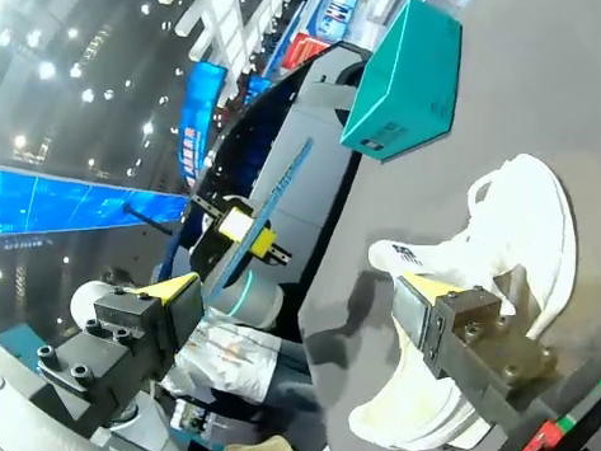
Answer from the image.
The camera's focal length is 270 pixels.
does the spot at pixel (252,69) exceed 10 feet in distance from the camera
yep
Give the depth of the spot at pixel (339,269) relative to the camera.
That's 2.6 feet.
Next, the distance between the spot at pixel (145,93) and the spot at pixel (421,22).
Roughly 20.4 feet in a straight line.
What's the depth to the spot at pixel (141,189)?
Maybe 19.8 feet.
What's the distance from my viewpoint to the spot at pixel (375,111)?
Maybe 1.5 feet.
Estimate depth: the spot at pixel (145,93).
Somewhere near 15.6 feet.
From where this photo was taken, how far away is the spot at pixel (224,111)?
The depth is 19.6 feet.
